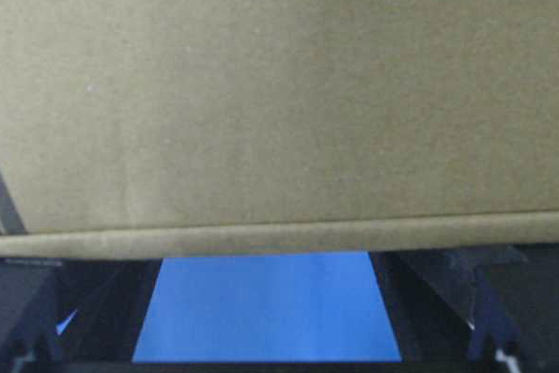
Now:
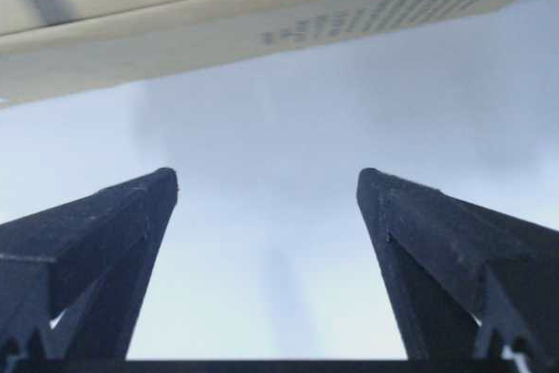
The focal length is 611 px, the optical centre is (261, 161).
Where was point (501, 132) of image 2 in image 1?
out of view
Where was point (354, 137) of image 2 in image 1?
out of view
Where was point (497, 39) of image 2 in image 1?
out of view
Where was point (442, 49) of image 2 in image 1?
out of view
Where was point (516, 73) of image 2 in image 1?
out of view
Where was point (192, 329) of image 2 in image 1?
out of view
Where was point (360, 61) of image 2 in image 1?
out of view
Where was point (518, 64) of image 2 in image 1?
out of view
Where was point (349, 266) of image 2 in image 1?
out of view
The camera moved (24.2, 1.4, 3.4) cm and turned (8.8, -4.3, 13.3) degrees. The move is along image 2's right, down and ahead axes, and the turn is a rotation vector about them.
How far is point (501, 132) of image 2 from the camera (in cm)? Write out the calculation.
In image 1: out of view, so can't triangulate
Depth by eye ≈ 24.2 cm
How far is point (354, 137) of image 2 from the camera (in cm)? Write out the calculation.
In image 1: out of view, so can't triangulate
Depth by eye ≈ 24.7 cm
